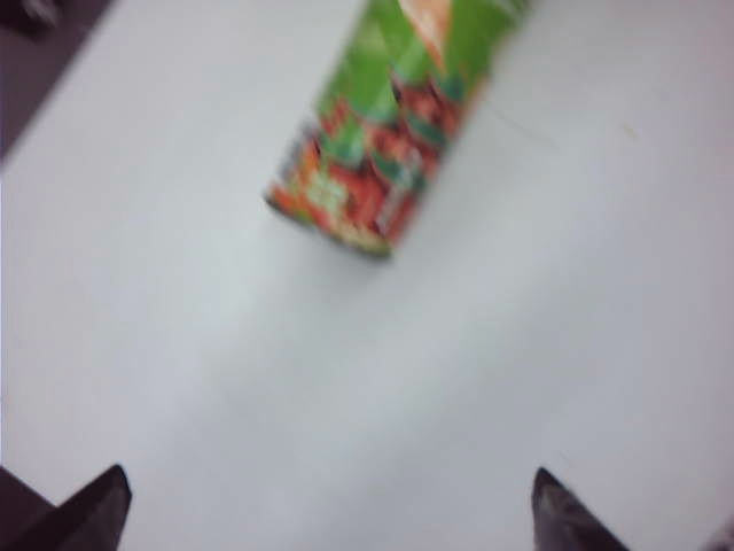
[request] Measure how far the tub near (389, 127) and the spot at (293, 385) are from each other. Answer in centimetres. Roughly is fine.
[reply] It's about 15 centimetres.
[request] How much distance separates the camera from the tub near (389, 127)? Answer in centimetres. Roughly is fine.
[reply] 20 centimetres or so.
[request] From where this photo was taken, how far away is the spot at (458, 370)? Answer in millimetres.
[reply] The spot at (458, 370) sits about 275 millimetres away.
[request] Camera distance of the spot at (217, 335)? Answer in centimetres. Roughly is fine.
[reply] Around 29 centimetres.
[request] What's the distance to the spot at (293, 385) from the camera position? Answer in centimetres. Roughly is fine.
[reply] 29 centimetres or so.
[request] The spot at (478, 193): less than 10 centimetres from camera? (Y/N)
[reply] N.
